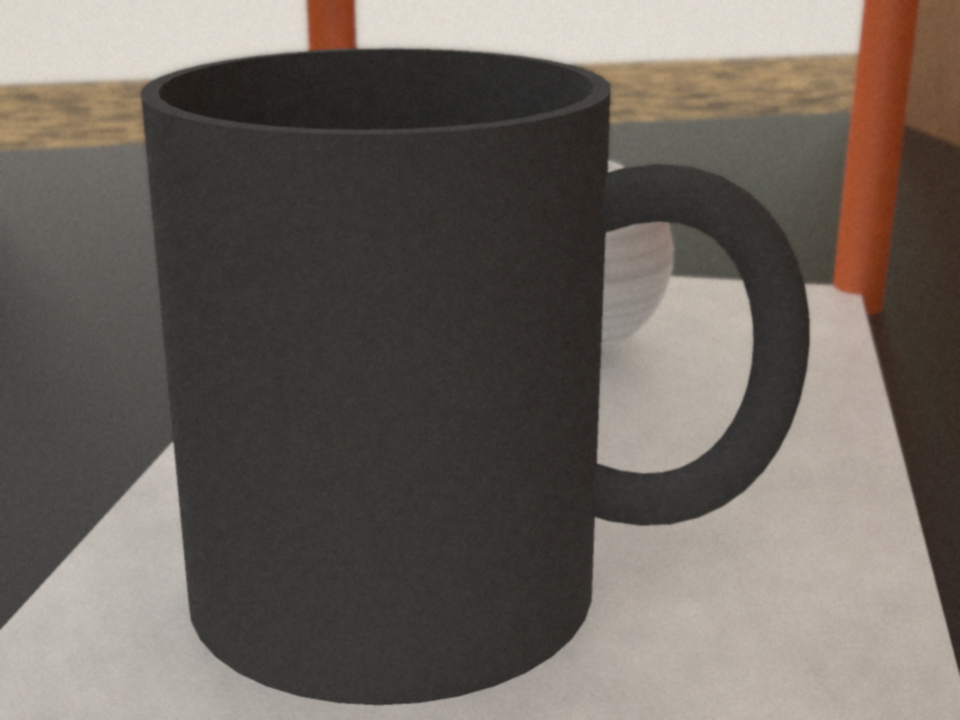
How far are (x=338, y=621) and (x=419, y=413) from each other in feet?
0.13

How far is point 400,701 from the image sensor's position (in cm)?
23.0

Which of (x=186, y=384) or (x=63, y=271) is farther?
(x=63, y=271)

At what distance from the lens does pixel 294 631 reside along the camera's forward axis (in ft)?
0.75

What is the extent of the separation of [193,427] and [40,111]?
4.35 meters

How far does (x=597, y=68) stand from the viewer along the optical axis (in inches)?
198.40

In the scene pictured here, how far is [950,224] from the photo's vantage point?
1.744 ft

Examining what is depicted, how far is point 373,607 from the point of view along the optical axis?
223 mm

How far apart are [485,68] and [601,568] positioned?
10.3cm

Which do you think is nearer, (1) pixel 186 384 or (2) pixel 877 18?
(1) pixel 186 384

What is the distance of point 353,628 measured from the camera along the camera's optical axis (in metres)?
0.23

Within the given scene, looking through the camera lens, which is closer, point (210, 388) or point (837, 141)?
point (210, 388)

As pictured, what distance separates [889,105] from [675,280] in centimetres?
8.7

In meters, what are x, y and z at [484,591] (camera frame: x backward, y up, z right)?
(-0.227, -0.039, 0.001)

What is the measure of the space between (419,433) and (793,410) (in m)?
0.07

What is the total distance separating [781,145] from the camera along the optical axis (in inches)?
26.05

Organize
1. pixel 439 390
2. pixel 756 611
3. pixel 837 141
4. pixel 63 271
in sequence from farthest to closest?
pixel 837 141, pixel 63 271, pixel 756 611, pixel 439 390

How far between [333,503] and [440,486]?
0.058 ft

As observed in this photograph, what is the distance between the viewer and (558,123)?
20.6 cm

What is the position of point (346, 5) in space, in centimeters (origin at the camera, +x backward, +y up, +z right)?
(-43.0, 11.4, -4.3)

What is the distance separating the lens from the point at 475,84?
263 mm

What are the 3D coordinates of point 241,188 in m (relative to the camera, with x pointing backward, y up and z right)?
(-0.201, 0.026, -0.036)

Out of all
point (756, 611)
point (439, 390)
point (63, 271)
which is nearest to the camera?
point (439, 390)
